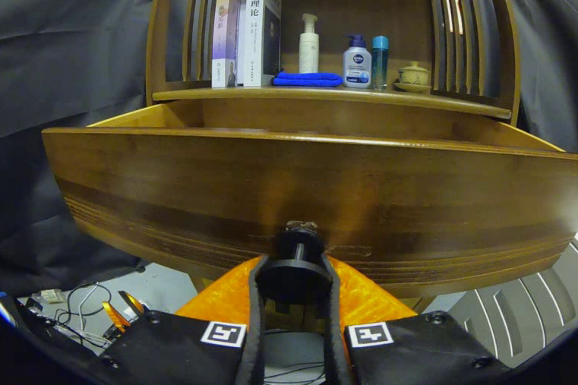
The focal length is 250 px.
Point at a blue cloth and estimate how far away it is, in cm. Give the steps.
Pixel: (319, 78)
Endpoints: (273, 79), (342, 80)
Size in pixels = sqrt((342 - 273)^2 + (80 - 79)^2) = 69 px
Physical size ≈ 13.4 cm
Distance from the camera = focal length * physical size / size in pixels = 250 * 13.4 / 69 = 48.6 cm
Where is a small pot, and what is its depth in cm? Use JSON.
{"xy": [413, 74], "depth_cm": 47.9}
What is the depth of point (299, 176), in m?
0.12
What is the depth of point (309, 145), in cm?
11.7
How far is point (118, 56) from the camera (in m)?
0.67
